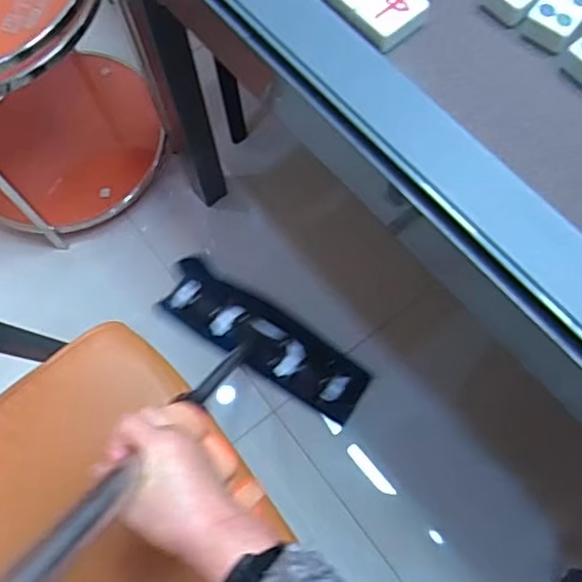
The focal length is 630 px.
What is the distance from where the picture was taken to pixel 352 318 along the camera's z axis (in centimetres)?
133.0

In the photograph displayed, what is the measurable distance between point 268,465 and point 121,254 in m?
0.55

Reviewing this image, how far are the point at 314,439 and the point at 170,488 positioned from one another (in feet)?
2.63

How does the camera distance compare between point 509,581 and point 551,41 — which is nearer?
point 551,41

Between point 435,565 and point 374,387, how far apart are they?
1.248 ft

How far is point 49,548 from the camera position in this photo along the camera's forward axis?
32.7cm

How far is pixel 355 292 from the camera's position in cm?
133.3

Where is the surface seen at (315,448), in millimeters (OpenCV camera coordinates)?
(48, 303, 1239)

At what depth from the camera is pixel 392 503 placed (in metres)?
1.29

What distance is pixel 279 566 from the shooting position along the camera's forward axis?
407 mm

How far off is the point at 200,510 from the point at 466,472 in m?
0.95

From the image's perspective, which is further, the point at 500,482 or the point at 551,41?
the point at 500,482

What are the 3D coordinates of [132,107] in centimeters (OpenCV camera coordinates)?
(-39.4, -45.8, 156.4)

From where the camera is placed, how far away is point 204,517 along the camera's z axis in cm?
45.0

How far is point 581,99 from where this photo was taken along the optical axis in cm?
54.4

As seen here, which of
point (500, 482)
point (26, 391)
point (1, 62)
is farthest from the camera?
point (500, 482)

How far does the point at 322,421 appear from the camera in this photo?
4.058 feet

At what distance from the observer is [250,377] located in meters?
1.26

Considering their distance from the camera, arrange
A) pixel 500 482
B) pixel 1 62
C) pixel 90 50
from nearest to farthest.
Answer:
pixel 1 62, pixel 500 482, pixel 90 50

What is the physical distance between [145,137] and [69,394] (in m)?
0.98

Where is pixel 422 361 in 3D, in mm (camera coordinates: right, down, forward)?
(261, 140, 1262)

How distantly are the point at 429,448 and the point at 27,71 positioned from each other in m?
1.00

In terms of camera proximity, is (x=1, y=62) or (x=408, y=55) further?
(x=1, y=62)
